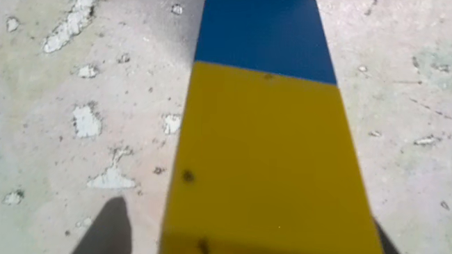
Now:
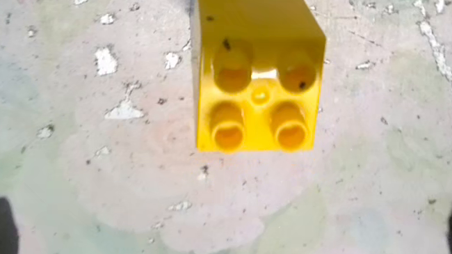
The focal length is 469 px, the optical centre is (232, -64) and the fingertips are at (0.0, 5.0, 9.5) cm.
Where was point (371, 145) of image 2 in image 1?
[425, 232]
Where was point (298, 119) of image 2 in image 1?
out of view
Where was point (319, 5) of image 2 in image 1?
[371, 66]
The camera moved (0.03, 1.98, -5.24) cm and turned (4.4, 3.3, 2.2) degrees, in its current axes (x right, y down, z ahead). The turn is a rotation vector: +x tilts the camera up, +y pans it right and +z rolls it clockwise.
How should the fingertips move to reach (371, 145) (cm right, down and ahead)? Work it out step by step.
Match in image 1: (425, 232)
Lens distortion: small
Corrected for the turn = (425, 232) rotated by (-4.4, -3.3, -2.2) degrees = (415, 270)
Disparity in y = 270 - 145 = 125 px
Pixels from centre = 270 - (-64) = 334 px
Depth = (focal length · move down - pixels from centre · move ahead) / disparity = (469 · 1.98 - 334 · (-5.24)) / 125 = (928.62 - (-1750.16)) / 125 = 2678.78 / 125 = 21.4 cm
Right of the camera ≈ 6.4 cm
Down from the camera ≈ 8.9 cm
From the fingertips = (right, down, depth) - fingertips = (6.4, 8.9, 21.4) - (0.0, 5.0, 9.5) = (6.4, 3.9, 11.9) cm
Would the fingertips close on that exact spot? no
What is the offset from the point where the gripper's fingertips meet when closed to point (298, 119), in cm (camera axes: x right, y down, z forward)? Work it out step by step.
Match in image 1: out of view, so can't triangulate
Depth ≈ 11.5 cm
Right of the camera ≈ 1.6 cm
Down from the camera ≈ 4.2 cm
From the fingertips = (right, down, depth) - fingertips = (1.6, 4.2, 11.5) - (0.0, 5.0, 9.5) = (1.6, -0.8, 2.0) cm
Would the fingertips close on that exact spot? no
